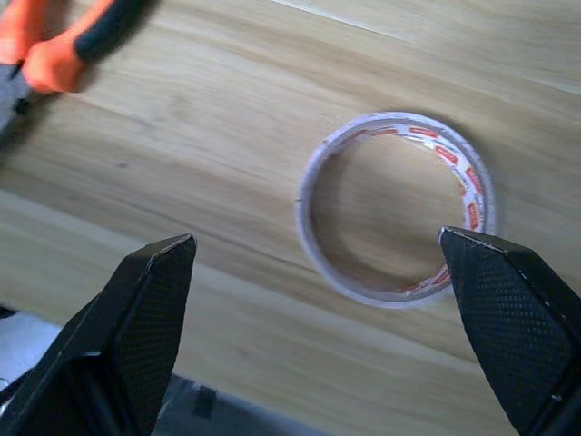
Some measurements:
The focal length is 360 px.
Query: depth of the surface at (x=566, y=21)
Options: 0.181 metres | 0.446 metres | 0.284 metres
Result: 0.181 metres
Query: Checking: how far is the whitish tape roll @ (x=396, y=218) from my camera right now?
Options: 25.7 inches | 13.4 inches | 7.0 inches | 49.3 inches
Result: 7.0 inches
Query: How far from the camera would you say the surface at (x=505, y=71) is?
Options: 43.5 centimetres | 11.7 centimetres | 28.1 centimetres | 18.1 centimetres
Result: 18.1 centimetres
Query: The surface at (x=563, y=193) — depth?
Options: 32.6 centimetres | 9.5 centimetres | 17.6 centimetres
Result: 17.6 centimetres
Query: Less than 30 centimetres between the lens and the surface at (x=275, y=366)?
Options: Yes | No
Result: Yes
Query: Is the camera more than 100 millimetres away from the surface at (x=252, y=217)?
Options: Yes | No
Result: Yes
